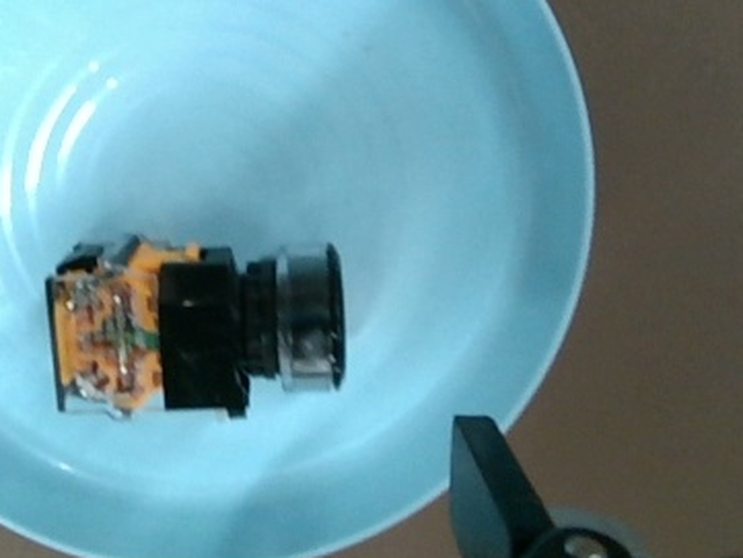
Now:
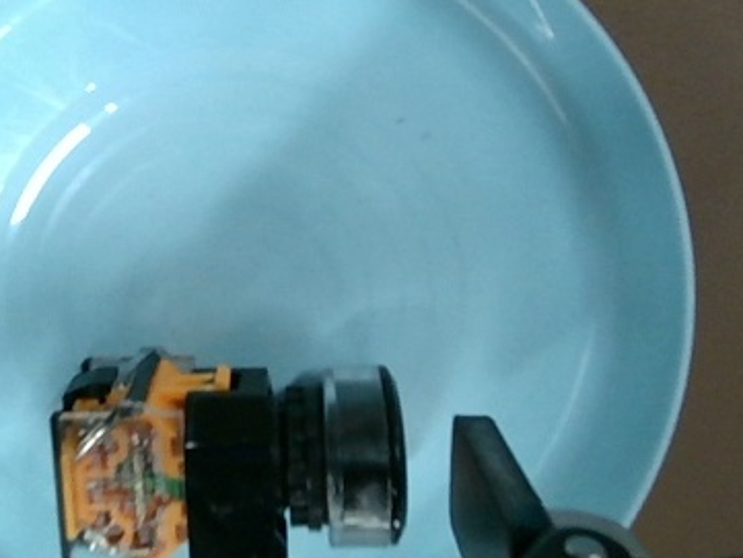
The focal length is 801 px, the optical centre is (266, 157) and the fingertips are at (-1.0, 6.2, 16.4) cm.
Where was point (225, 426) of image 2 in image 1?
[193, 289]
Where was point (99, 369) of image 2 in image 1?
[88, 248]
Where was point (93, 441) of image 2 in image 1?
[82, 301]
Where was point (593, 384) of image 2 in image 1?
[514, 264]
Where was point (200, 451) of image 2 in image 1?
[172, 311]
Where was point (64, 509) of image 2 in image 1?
[59, 358]
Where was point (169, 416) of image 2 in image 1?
[145, 278]
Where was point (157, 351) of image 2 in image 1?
[138, 236]
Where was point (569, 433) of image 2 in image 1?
[494, 308]
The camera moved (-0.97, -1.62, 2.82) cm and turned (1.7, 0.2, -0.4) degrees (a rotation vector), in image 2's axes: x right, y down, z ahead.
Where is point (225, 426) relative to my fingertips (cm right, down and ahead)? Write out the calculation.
In image 1: (193, 289)
Lens distortion: small
Corrected for the turn = (193, 289) rotated by (-1.7, -0.2, 0.4) degrees = (189, 313)
Disparity in y = 313 - 426 = -113 px
Pixels from centre = 313 - 157 = 156 px
Depth = (focal length * move down - pixels from centre * move ahead) / disparity = (801 * (-1.62) - 156 * 2.82) / (-113) = (-1297.62 - 439.92) / (-113) = -1737.54 / (-113) = 15.4 cm
Right of the camera = (x - centre x) * depth / focal length = (225 - 266) * 15.4 / 801 = -0.8 cm
Down from the camera = (y - centre y) * depth / focal length = (426 - 157) * 15.4 / 801 = 5.2 cm
Offset = (right, down, depth) - fingertips = (-0.8, 5.2, 15.4) - (-1.0, 6.2, 16.4) = (0.2, -1.0, -1.0) cm
Would closing now pinch that exact spot? maybe
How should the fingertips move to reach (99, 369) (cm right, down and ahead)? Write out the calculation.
In image 1: (88, 248)
Lens distortion: small
Corrected for the turn = (88, 248) rotated by (-1.7, -0.2, 0.4) degrees = (84, 271)
Disparity in y = 271 - 369 = -98 px
Pixels from centre = 271 - 157 = 114 px
Depth = (focal length * move down - pixels from centre * move ahead) / disparity = (801 * (-1.62) - 114 * 2.82) / (-98) = (-1297.62 - 321.48) / (-98) = -1619.1 / (-98) = 16.5 cm
Right of the camera = (x - centre x) * depth / focal length = (99 - 266) * 16.5 / 801 = -3.4 cm
Down from the camera = (y - centre y) * depth / focal length = (369 - 157) * 16.5 / 801 = 4.4 cm
Offset = (right, down, depth) - fingertips = (-3.4, 4.4, 16.5) - (-1.0, 6.2, 16.4) = (-2.4, -1.8, 0.1) cm
Would closing now pinch that exact spot? no
